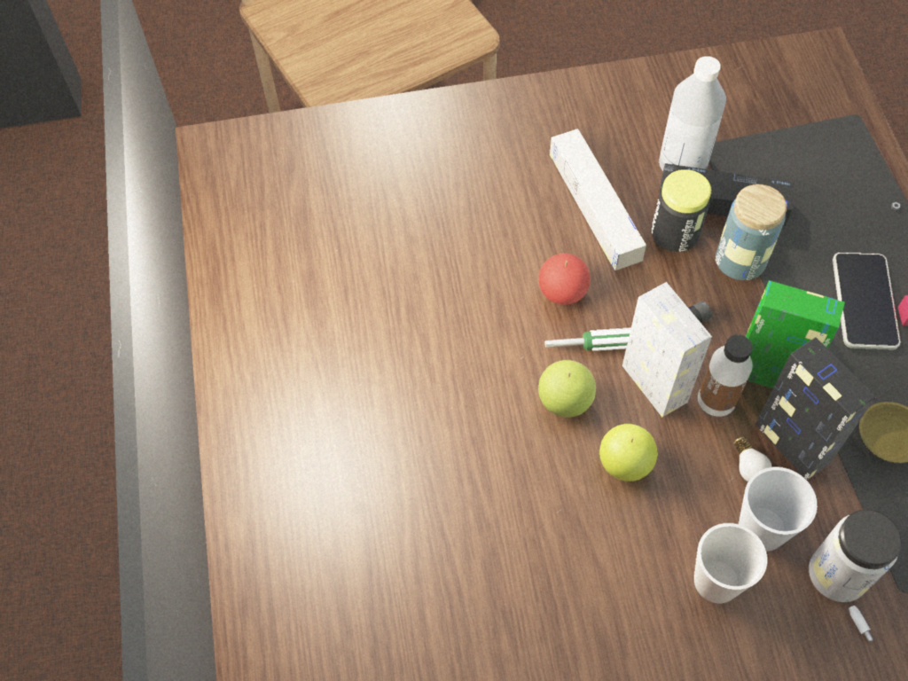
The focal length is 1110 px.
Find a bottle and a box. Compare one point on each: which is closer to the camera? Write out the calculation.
Bottle: pixel (726, 376), depth ≈ 127.8 cm
Box: pixel (597, 199), depth ≈ 148.0 cm
Comparison: 127.8 < 148.0
Answer: bottle
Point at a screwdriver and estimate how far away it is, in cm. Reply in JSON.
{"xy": [597, 340], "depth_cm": 139.0}
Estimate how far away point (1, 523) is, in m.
2.302
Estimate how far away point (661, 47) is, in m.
2.931
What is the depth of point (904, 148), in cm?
274.7
